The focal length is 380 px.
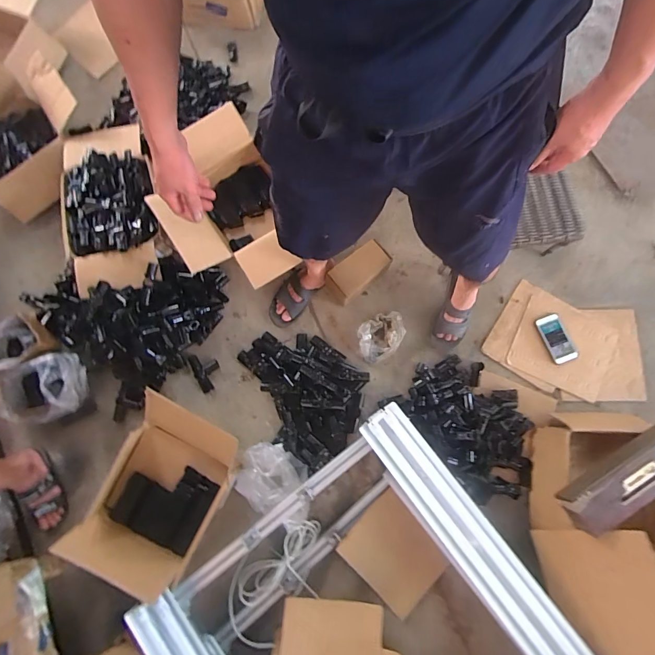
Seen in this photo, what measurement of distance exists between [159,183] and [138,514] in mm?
1025

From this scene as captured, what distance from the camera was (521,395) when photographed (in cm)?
123.0

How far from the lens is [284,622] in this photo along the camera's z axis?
1.101 metres

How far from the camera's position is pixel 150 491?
1.182 m

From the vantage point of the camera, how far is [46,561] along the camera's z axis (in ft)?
3.763

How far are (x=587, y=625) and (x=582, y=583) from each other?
0.110 meters

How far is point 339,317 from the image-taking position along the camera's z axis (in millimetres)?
1287

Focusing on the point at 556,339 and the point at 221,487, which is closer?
the point at 221,487

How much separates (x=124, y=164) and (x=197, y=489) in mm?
1053

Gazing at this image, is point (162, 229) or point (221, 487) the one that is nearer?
point (221, 487)

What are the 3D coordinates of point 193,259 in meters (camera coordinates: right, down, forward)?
(-0.401, -0.204, 1.147)

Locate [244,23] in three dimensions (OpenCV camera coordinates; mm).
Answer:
(-314, -1156, 1450)

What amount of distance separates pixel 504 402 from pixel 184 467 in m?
1.012

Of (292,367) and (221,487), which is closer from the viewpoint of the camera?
(221,487)

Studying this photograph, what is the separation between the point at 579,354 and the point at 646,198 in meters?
0.622

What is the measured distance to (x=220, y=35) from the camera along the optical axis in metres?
1.439

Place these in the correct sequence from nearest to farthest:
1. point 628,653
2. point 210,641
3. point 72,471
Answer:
point 628,653, point 210,641, point 72,471

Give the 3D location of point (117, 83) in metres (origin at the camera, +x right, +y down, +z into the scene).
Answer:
(-0.853, -0.995, 1.549)

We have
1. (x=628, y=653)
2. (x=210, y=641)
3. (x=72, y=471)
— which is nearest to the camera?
(x=628, y=653)

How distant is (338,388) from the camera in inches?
47.66

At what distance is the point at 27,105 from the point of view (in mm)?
1351

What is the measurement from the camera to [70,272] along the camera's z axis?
127.4 centimetres

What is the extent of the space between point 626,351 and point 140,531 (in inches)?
62.87
